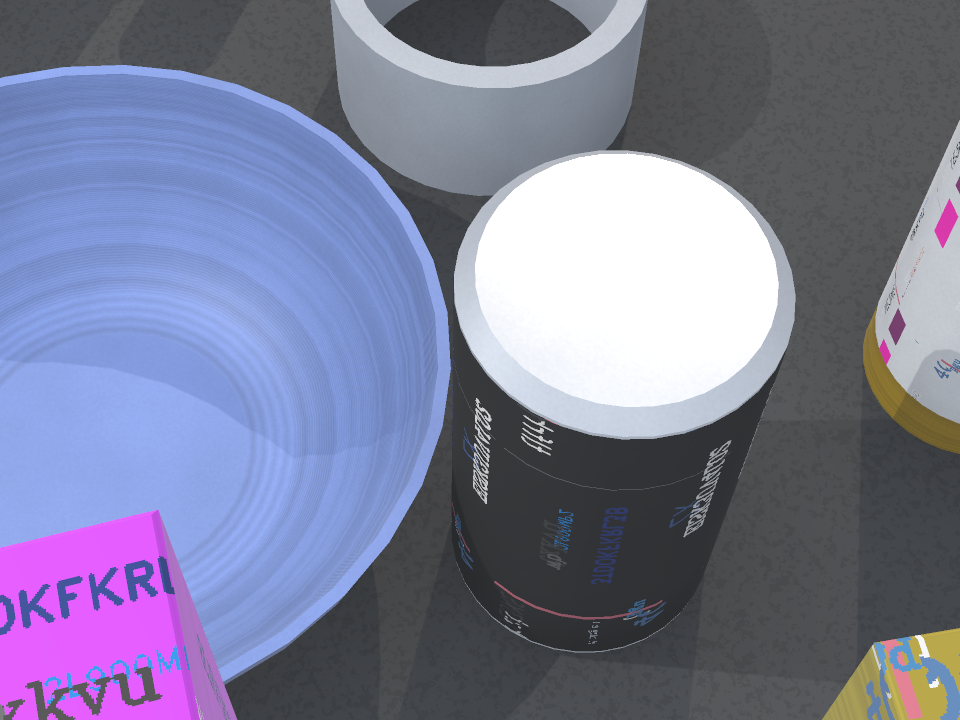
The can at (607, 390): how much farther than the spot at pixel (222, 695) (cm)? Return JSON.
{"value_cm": 7.1}
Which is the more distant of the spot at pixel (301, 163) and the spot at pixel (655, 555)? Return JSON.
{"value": "spot at pixel (301, 163)"}
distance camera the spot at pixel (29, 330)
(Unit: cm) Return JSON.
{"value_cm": 42.4}
